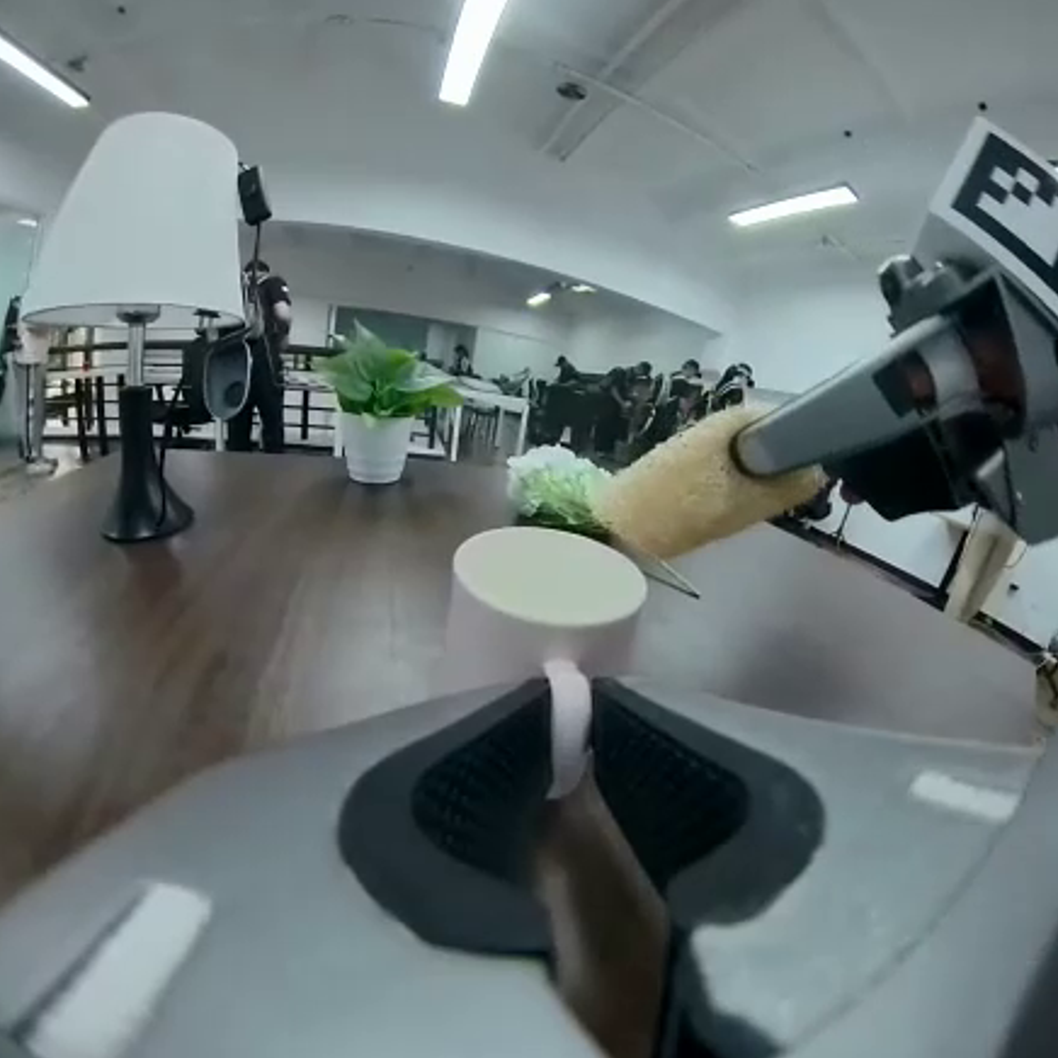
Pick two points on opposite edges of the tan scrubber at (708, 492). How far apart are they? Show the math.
Real size ≈ 5.2 cm
Edges: (682, 434), (727, 534)
Size in pixels = sqrt((727 - 682)^2 + (534 - 434)^2) = 110 px
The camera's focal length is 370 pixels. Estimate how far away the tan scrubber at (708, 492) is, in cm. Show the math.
Distance = focal length * real size / size in pixels = 370 * 5.2 / 110 = 17.5 cm
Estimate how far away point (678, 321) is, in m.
4.326
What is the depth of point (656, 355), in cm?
467.4
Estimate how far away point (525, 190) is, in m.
2.807
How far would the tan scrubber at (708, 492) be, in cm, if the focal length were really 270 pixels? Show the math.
Distance = focal length * real size / size in pixels = 270 * 5.2 / 110 = 12.8 cm
